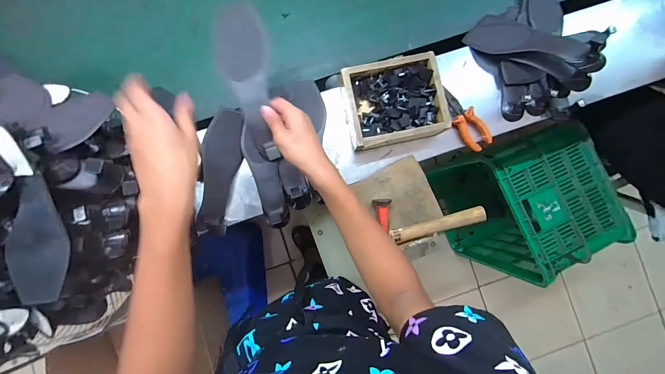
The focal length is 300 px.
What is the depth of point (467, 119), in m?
0.604
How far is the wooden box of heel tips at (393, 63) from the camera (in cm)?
57.9
